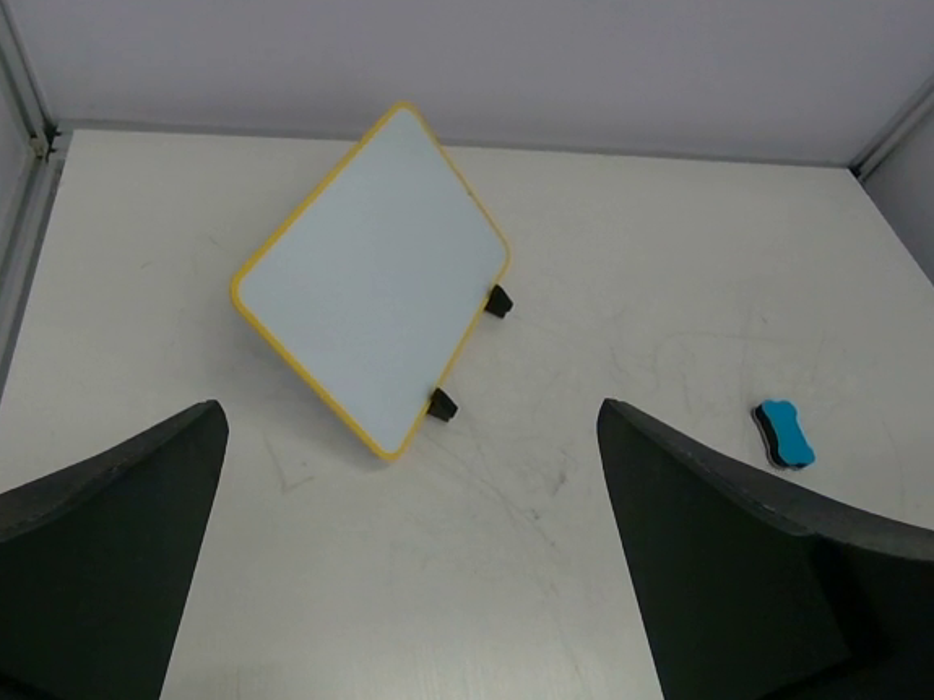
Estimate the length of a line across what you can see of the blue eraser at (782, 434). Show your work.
Real size: about 7.5 cm
Opposite edges: (768, 399), (797, 469)
Size in the image = sqrt((797 - 768)^2 + (469 - 399)^2) = 76 px
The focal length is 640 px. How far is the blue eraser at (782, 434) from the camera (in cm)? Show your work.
Depth = focal length * real size / size in the image = 640 * 7.5 / 76 = 63.2 cm
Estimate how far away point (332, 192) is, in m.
0.545
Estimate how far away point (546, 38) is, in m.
0.746
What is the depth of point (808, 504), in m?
0.085
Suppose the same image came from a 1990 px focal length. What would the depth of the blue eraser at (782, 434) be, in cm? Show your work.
Depth = focal length * real size / size in the image = 1990 * 7.5 / 76 = 196.4 cm
